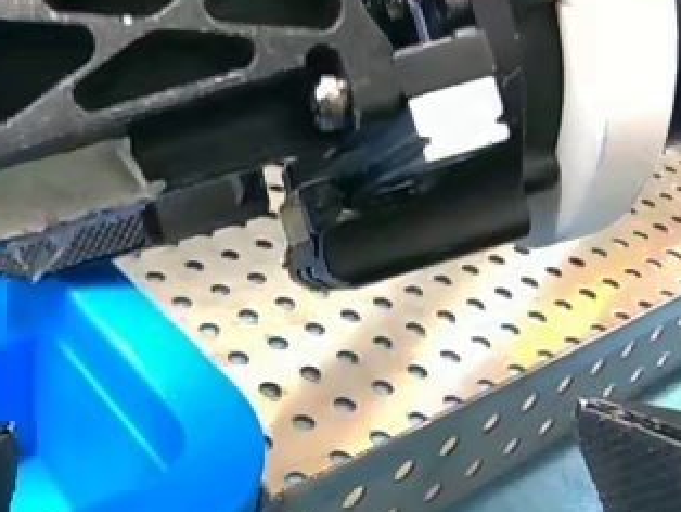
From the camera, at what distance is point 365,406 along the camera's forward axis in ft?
0.79

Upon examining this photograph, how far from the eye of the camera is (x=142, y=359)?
14.5cm

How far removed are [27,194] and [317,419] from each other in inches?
6.33

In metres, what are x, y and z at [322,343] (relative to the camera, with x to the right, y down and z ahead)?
(-0.006, 0.027, 0.261)

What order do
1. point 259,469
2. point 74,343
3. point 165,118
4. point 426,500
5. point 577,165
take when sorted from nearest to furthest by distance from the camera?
point 165,118 < point 577,165 < point 259,469 < point 74,343 < point 426,500

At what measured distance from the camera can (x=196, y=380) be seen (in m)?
0.14

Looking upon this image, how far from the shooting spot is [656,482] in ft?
0.30

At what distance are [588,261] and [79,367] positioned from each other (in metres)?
0.23

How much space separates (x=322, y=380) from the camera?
0.25 m

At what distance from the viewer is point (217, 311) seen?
26.1cm

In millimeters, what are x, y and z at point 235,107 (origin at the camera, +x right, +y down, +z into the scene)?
(-11, -15, 87)

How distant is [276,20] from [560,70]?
0.125ft

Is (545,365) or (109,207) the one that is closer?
(109,207)

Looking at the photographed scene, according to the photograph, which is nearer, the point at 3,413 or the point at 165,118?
the point at 165,118

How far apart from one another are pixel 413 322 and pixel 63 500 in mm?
135

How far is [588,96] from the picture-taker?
0.11m

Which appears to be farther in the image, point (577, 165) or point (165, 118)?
point (577, 165)

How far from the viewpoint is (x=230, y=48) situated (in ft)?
0.27

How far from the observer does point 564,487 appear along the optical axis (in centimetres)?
23.9

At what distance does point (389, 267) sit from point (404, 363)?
152 millimetres

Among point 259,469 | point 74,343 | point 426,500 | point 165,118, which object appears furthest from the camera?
point 426,500

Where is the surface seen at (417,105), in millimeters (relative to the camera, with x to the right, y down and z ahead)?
(7, -15, 87)

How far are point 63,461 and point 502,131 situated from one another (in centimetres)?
12.6
